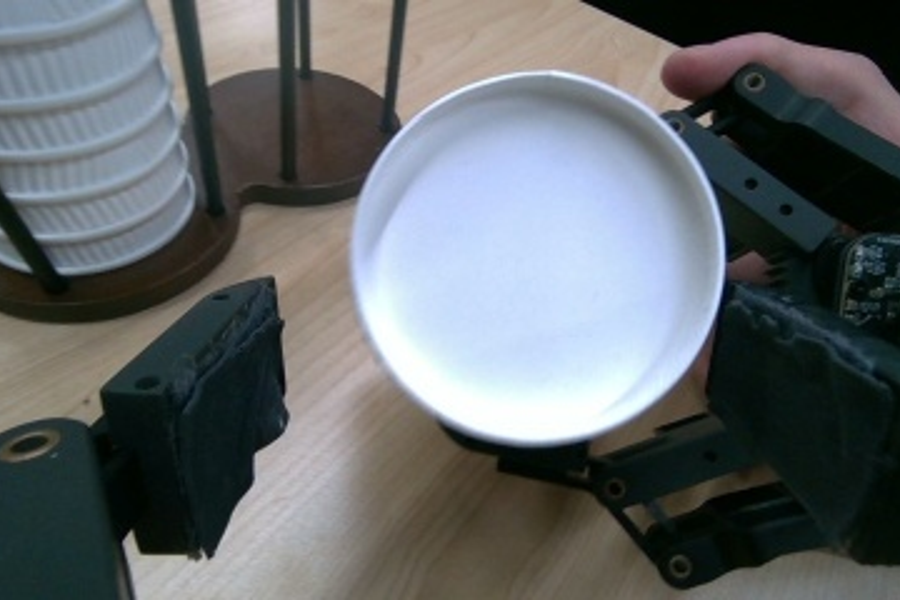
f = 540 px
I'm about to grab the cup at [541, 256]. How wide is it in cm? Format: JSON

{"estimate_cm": 5.9}

